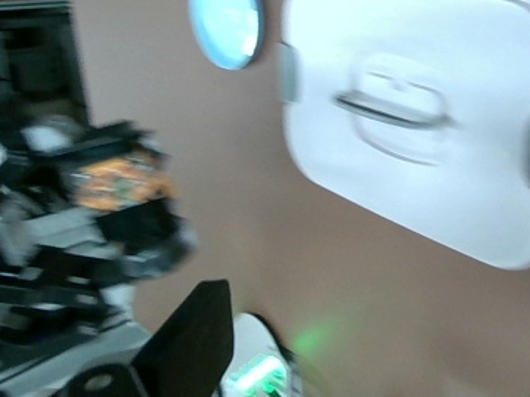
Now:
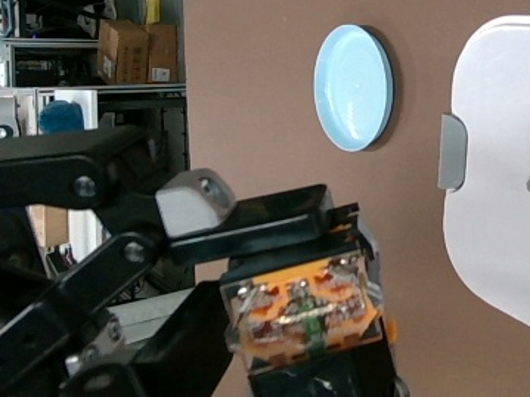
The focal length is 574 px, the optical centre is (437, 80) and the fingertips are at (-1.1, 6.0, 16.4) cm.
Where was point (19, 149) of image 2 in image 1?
out of view
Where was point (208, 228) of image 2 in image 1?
[66, 147]
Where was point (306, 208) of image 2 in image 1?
[113, 131]
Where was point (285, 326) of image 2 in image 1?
[111, 193]
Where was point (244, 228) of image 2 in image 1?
[80, 144]
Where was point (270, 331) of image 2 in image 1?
[104, 195]
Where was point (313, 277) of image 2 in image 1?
[123, 168]
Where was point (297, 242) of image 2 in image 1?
[112, 151]
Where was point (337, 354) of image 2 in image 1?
[138, 206]
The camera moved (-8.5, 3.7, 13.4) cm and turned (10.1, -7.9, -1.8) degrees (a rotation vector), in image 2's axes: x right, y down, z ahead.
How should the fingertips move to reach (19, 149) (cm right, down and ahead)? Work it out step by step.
Match in image 1: out of view, so can't triangulate
Estimated depth ≈ 15.1 cm
Right of the camera = (x - centre x) · depth / focal length = (19 - 437) · 15.1 / 574 = -11.0 cm
Down from the camera = (y - centre y) · depth / focal length = (149 - 80) · 15.1 / 574 = 1.8 cm
From the fingertips = (right, down, depth) - fingertips = (-11.0, 1.8, 15.1) - (-1.1, 6.0, 16.4) = (-9.9, -4.2, -1.3) cm
Between the fingers? no
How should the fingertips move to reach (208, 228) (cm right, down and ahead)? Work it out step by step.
Match in image 1: (66, 147)
Lens distortion: too large to triangulate
Estimated depth ≈ 15.4 cm
Right of the camera = (x - centre x) · depth / focal length = (208 - 437) · 15.4 / 574 = -6.1 cm
Down from the camera = (y - centre y) · depth / focal length = (228 - 80) · 15.4 / 574 = 4.0 cm
From the fingertips = (right, down, depth) - fingertips = (-6.1, 4.0, 15.4) - (-1.1, 6.0, 16.4) = (-5.0, -2.0, -1.0) cm
Between the fingers? no
